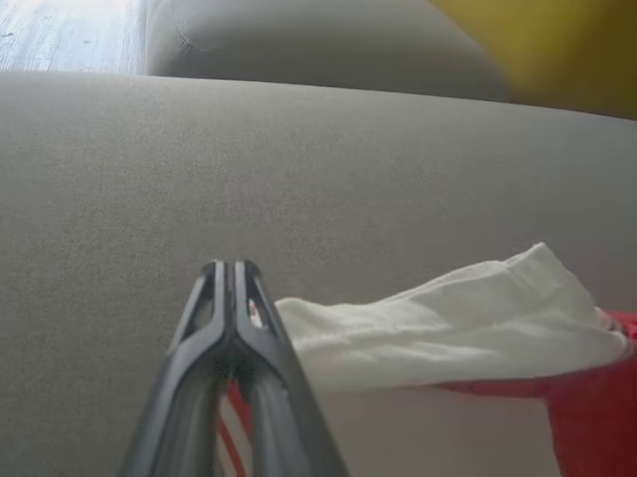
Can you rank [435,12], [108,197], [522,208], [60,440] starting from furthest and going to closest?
[435,12] > [522,208] > [108,197] > [60,440]

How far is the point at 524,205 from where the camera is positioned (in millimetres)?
355

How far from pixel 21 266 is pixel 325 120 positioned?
0.265m

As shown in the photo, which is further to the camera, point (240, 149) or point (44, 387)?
point (240, 149)

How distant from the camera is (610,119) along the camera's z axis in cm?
55.3

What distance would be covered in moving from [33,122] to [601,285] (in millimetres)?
417

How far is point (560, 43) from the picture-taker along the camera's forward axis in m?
0.691

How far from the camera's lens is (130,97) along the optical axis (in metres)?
0.335

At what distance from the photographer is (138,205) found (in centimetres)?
24.9

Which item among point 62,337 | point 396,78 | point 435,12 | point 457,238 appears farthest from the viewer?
point 435,12

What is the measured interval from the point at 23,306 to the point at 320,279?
0.519 ft

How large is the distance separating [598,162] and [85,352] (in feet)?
1.527

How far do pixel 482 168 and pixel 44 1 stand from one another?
1.451m

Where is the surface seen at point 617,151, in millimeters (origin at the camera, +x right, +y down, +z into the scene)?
(294, -89, 477)

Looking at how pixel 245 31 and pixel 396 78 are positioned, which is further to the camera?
pixel 396 78

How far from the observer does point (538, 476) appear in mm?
223

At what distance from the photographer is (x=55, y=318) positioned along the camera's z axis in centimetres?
19.0

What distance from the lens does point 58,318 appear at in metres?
0.190

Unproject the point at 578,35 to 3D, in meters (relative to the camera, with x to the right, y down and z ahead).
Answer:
(0.375, -0.298, 0.672)

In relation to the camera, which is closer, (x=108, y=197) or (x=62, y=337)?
(x=62, y=337)

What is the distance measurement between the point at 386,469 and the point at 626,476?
89 mm

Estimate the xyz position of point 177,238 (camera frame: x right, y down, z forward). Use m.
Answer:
(-0.082, 0.000, 0.240)

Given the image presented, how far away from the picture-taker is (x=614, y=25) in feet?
2.141
